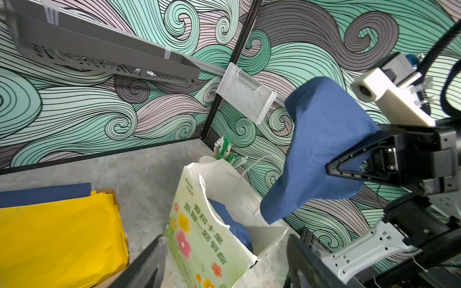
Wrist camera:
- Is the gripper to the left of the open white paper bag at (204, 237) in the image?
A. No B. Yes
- A. No
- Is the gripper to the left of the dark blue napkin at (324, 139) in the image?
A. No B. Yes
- B. Yes
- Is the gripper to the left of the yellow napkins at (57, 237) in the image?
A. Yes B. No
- B. No
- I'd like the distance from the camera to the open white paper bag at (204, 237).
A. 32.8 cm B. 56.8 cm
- A. 32.8 cm
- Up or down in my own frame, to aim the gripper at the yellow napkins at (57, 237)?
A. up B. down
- B. down
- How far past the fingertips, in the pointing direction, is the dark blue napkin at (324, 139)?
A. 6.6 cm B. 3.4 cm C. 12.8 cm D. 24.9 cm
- C. 12.8 cm
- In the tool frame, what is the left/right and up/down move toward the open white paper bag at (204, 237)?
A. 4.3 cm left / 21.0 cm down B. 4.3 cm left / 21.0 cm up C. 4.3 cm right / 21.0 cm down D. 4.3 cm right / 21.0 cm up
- A. 4.3 cm left / 21.0 cm down
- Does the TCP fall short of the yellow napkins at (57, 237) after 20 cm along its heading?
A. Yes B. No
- B. No
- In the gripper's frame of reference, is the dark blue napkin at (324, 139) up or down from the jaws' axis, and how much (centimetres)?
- 0.3 cm up
